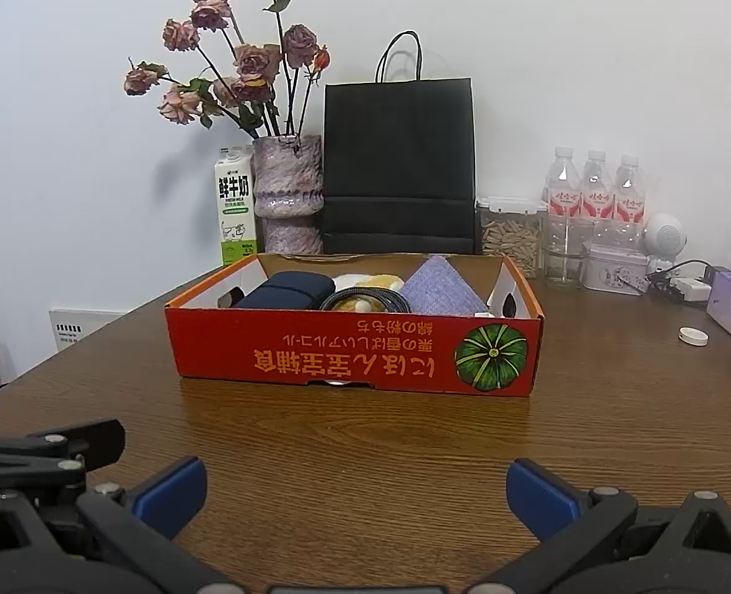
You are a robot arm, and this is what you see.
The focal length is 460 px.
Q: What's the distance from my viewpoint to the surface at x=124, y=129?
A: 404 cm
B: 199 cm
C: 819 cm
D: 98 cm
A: D
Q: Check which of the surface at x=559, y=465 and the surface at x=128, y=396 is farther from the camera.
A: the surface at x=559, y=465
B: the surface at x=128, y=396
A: B
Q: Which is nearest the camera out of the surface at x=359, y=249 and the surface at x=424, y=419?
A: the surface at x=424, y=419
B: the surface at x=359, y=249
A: A
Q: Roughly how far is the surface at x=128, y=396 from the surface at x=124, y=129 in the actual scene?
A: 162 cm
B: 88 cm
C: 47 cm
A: B
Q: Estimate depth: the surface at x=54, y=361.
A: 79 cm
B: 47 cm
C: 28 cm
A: B
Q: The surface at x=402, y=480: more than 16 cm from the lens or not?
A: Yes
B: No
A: A
